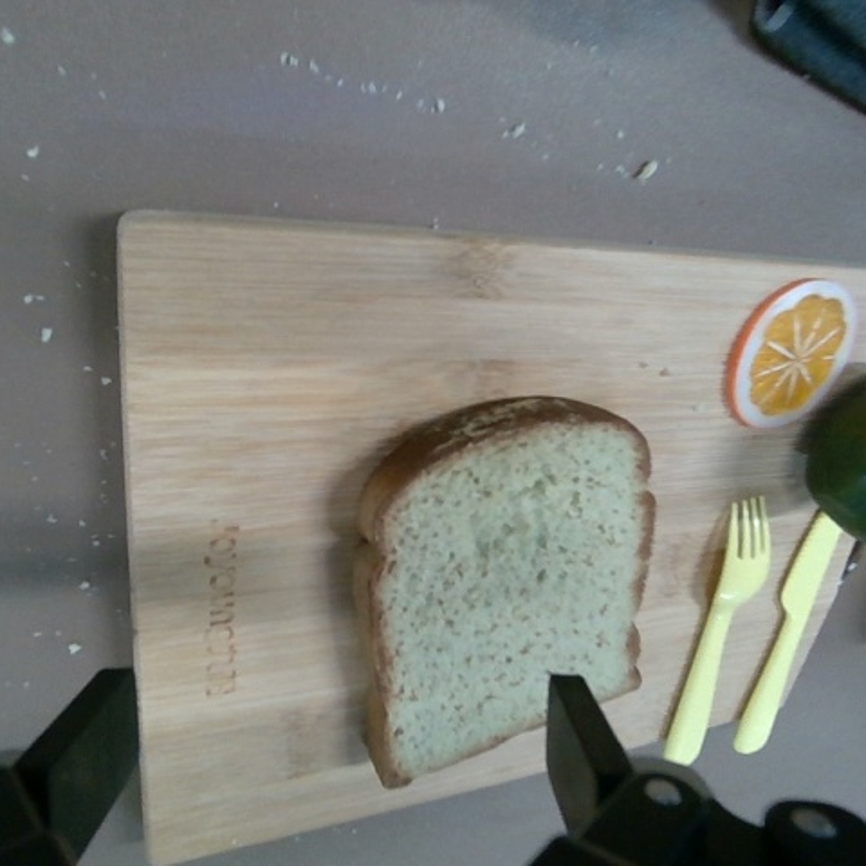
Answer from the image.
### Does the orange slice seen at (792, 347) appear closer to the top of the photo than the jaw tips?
Yes.

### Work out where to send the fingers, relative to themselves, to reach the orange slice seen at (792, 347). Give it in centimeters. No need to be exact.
Right: 16 centimetres; up: 8 centimetres; forward: 10 centimetres.

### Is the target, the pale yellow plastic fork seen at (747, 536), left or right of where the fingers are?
Right.

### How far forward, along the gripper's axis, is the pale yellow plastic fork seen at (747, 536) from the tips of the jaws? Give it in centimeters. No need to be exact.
About 12 centimetres.

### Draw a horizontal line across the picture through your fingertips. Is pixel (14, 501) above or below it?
Above.

